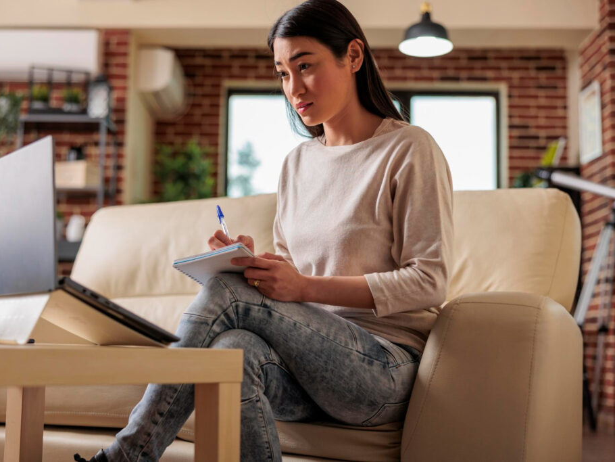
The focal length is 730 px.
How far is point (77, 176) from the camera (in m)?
4.96
